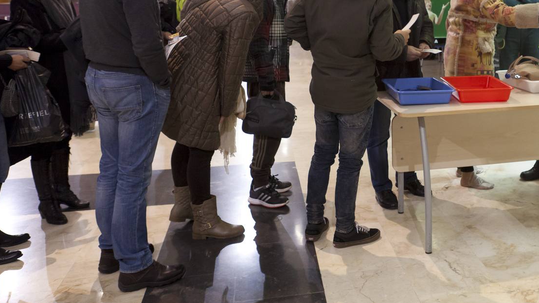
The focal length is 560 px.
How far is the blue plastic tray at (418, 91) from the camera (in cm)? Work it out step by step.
Endpoints: (387, 92), (454, 89)
Real span: about 34.1 cm
Span in the image = sqrt((454 - 387)^2 + (92 - 89)^2) = 67 px
Depth = focal length * real span / span in the image = 560 * 34.1 / 67 = 285.0 cm
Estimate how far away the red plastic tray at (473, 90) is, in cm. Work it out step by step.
Endpoints: (443, 77), (512, 89)
Real span: about 36.3 cm
Span in the image = sqrt((512 - 443)^2 + (89 - 77)^2) = 70 px
Depth = focal length * real span / span in the image = 560 * 36.3 / 70 = 290.4 cm
